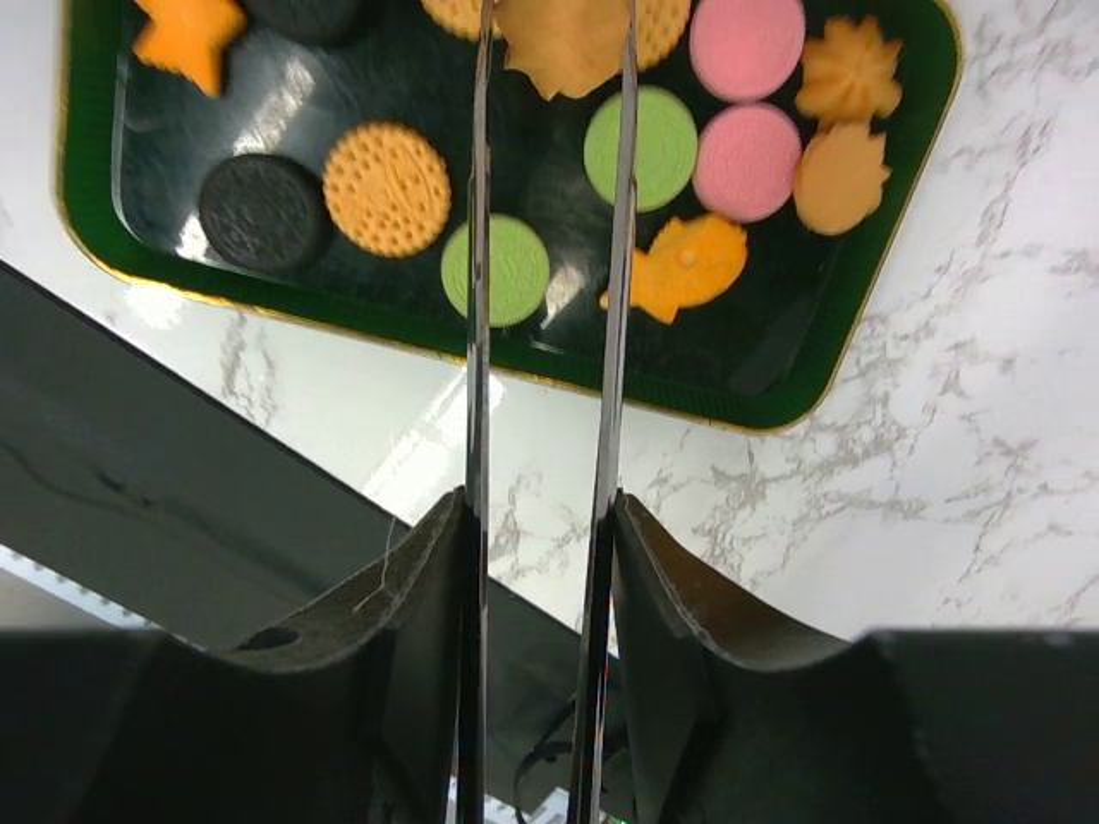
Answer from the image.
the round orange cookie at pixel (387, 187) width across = 2 inches.
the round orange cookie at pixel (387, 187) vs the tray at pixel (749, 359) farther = The tray.
